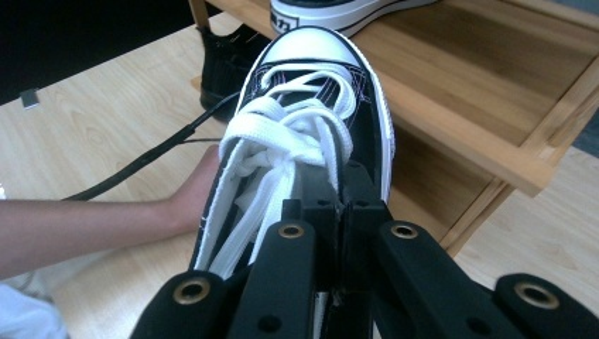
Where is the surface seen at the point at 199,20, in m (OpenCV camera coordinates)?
(-0.147, -0.220, 0.452)

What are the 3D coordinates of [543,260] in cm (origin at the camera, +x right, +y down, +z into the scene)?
(26.6, 10.0, 33.3)

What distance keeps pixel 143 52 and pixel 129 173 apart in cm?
36.5

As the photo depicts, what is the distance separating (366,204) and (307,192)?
0.02 m

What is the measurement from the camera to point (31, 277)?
0.36 meters

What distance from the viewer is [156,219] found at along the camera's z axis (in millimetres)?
303

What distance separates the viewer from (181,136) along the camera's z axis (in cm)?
31.2

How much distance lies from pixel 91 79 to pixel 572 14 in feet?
2.19

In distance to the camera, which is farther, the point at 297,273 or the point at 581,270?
the point at 581,270

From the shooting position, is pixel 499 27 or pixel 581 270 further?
pixel 581 270

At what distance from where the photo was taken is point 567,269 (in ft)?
1.07

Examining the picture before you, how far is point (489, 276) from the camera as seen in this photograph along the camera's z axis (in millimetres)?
323

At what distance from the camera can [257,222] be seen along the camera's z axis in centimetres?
12.1

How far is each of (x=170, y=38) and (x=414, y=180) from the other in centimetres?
54.0

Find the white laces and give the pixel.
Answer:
(283,141)

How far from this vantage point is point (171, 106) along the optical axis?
491 millimetres

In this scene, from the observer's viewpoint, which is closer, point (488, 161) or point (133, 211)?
point (488, 161)

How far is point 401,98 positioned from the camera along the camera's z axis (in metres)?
0.21
